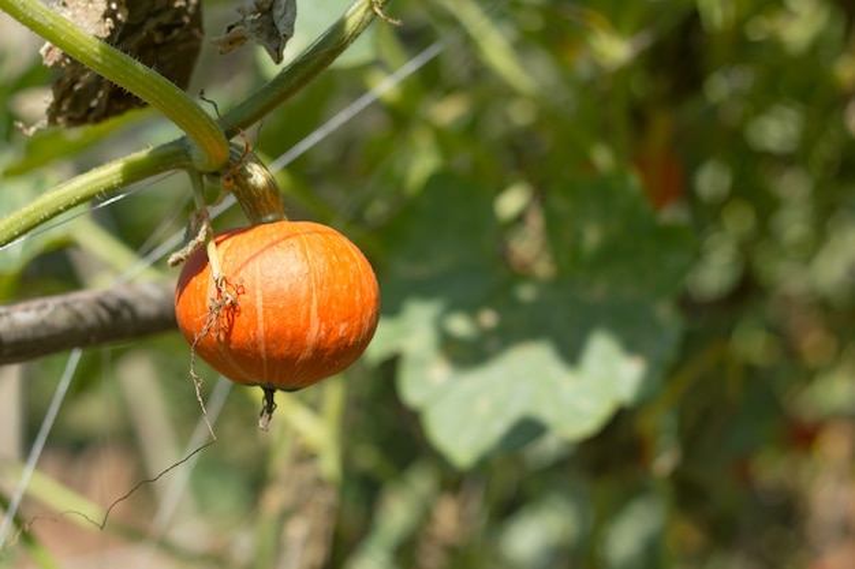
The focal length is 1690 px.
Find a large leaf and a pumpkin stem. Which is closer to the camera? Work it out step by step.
Large leaf: pixel (527, 325), depth ≈ 149.1 cm
Pumpkin stem: pixel (253, 187), depth ≈ 95.3 cm
Compare the depths: 95.3 < 149.1
Answer: pumpkin stem
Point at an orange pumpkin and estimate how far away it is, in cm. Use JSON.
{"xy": [279, 303], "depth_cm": 91.0}
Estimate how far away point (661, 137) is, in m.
1.756
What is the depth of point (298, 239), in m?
0.925
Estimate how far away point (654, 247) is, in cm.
152.9
